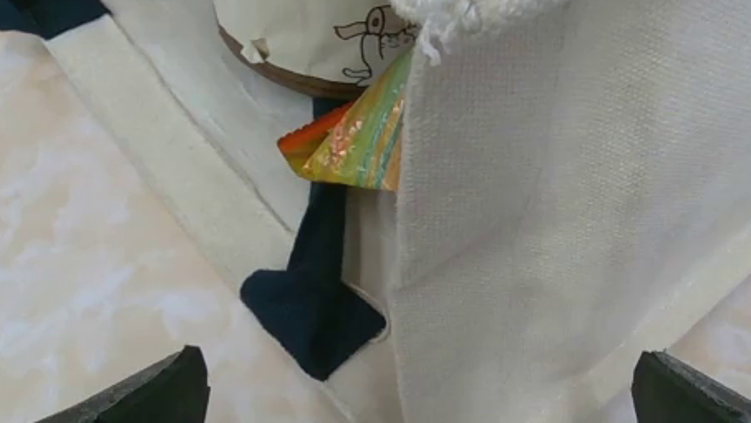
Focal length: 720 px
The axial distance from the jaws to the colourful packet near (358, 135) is 0.082 metres.
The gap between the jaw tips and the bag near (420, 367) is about 0.006 metres.
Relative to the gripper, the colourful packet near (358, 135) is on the left.
